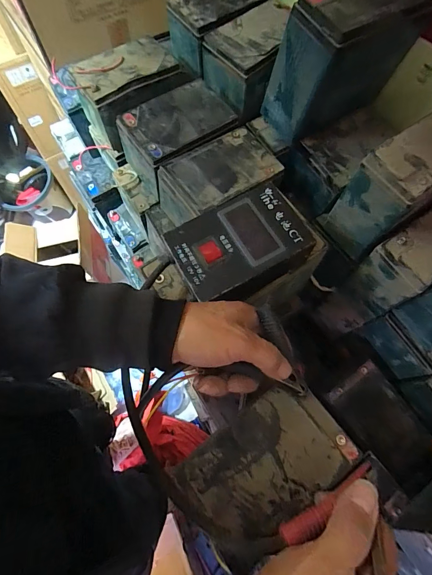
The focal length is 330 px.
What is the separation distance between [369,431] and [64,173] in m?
1.369

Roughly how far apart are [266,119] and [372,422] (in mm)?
498

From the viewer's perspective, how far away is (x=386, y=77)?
17.86 inches

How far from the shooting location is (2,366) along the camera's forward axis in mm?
265

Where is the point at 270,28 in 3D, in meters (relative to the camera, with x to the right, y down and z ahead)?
(0.080, -0.379, 0.453)

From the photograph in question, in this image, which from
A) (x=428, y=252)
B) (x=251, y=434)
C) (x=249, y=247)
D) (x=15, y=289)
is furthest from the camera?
(x=428, y=252)

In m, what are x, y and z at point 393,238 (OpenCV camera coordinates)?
(0.222, -0.062, 0.407)

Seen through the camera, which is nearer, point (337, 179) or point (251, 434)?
point (251, 434)

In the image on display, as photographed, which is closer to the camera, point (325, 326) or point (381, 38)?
point (381, 38)

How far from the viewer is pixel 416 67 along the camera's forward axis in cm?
42.8

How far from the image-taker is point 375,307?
486mm

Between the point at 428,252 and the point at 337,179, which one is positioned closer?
the point at 428,252

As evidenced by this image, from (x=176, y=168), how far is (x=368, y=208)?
251 mm

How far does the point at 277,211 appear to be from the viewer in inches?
14.42

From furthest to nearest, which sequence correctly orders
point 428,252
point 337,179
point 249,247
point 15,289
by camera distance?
point 337,179, point 428,252, point 249,247, point 15,289

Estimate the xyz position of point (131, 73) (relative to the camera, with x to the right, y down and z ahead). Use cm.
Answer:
(-12.6, -32.1, 47.3)

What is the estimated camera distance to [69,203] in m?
1.565

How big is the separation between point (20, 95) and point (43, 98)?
6.7 centimetres

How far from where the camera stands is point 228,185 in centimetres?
43.2

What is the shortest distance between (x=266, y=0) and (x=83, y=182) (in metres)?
0.460

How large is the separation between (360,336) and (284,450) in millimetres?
352

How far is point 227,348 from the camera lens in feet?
0.925

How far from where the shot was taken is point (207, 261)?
0.346 metres
